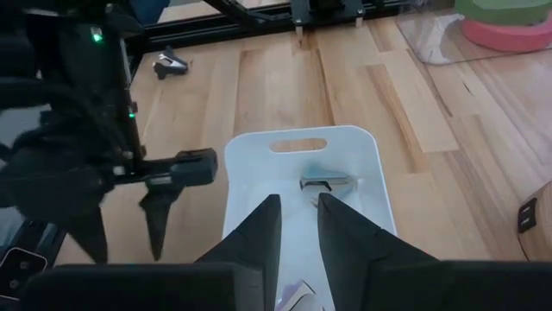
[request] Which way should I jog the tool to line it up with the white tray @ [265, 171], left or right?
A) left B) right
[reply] A
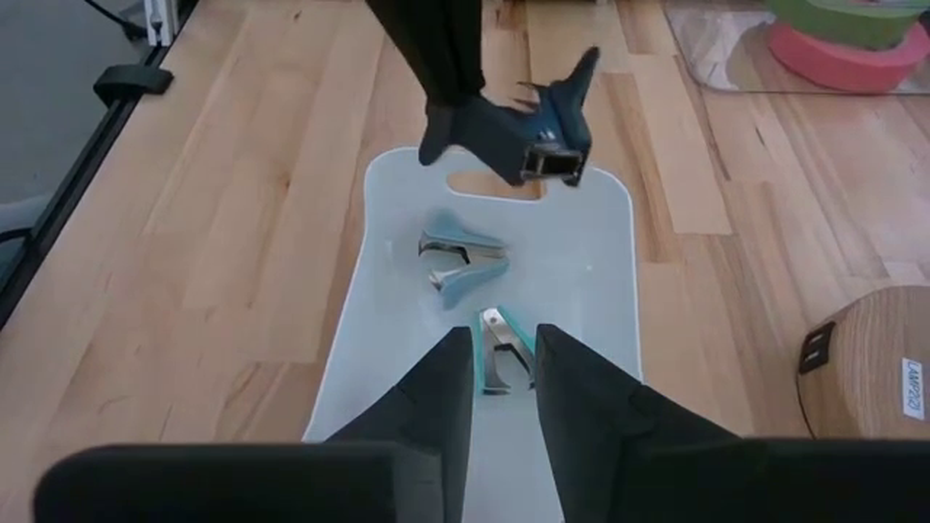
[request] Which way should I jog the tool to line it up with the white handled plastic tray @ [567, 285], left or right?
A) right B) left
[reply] A
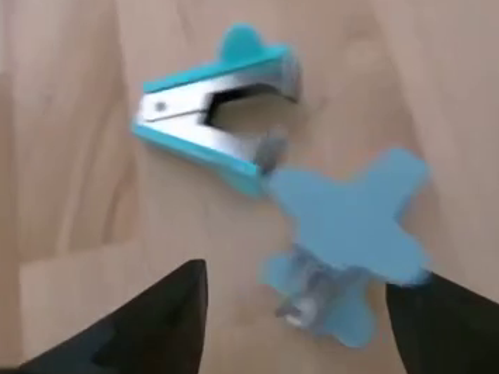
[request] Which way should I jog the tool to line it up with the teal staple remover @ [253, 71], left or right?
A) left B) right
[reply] A
